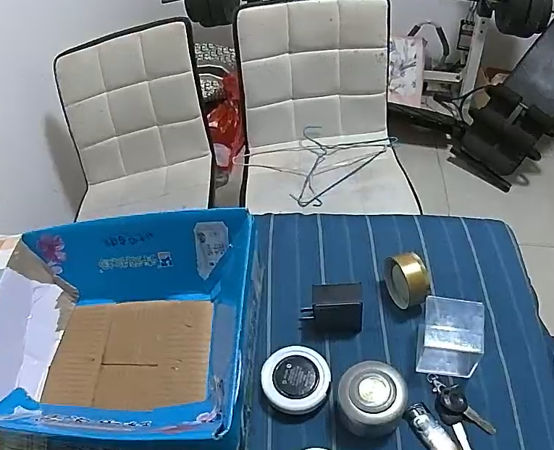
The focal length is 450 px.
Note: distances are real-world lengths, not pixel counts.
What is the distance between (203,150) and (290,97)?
0.941 ft

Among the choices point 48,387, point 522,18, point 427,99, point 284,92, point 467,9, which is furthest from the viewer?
point 427,99

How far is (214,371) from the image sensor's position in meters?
0.464

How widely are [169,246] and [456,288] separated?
361 mm

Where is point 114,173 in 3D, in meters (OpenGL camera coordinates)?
(-0.503, 0.176, -1.309)

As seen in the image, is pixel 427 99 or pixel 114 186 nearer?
pixel 114 186

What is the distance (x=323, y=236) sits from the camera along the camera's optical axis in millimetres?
608

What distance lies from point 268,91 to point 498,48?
1.514 metres

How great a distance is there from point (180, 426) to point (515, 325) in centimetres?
40.3

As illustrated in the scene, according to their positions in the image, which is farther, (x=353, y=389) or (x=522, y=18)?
(x=522, y=18)

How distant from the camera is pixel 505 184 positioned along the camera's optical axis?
168.8 cm

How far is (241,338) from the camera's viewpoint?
0.403 metres

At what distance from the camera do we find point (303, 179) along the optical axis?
3.839 ft

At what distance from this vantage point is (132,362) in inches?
20.25

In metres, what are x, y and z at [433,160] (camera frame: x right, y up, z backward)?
(0.666, 0.304, -1.869)

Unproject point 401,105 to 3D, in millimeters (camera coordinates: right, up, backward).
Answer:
(521, 553, -1898)

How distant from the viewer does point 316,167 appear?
1200 millimetres

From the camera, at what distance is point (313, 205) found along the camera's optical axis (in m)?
1.095

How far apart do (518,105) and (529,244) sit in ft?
1.872

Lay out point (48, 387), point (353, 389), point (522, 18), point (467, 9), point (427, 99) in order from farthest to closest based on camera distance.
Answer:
point (427, 99)
point (467, 9)
point (522, 18)
point (48, 387)
point (353, 389)

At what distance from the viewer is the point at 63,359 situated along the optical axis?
1.735 feet

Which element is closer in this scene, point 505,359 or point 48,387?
point 505,359

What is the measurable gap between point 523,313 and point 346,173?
2.404 feet
